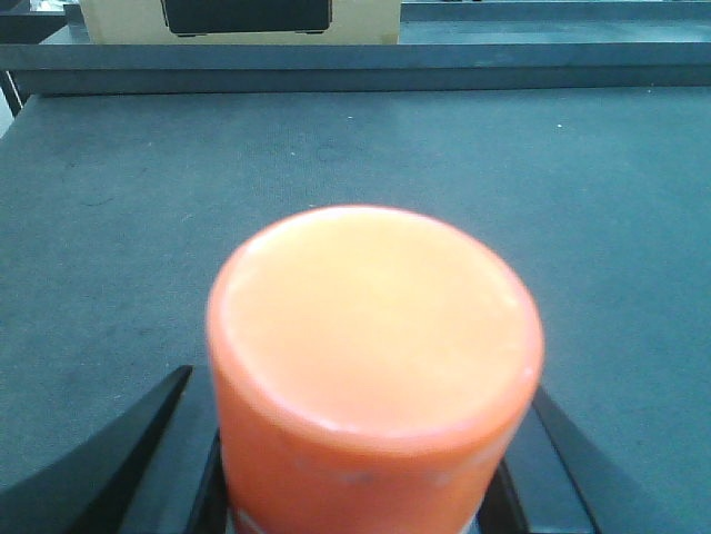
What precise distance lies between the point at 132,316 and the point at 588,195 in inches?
21.94

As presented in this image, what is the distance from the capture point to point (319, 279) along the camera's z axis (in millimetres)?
87

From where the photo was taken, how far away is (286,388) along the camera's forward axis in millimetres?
71

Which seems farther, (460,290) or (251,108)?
(251,108)

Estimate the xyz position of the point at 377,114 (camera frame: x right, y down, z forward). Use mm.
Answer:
(53, -195, 841)

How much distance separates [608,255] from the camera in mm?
618

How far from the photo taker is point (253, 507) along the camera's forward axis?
86mm

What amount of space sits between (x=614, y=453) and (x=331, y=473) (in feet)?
1.484

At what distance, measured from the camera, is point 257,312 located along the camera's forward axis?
81mm

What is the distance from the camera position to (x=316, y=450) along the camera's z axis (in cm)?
6.9

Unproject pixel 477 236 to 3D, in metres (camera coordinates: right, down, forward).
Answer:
(0.155, -0.006, 0.635)

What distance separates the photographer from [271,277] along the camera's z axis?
0.286 ft

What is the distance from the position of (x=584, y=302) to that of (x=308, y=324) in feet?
1.796

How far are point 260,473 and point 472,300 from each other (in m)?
0.040

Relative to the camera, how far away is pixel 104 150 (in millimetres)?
753

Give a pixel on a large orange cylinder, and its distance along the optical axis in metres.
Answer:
(373, 324), 0.081 metres

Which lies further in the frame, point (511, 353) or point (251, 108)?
point (251, 108)
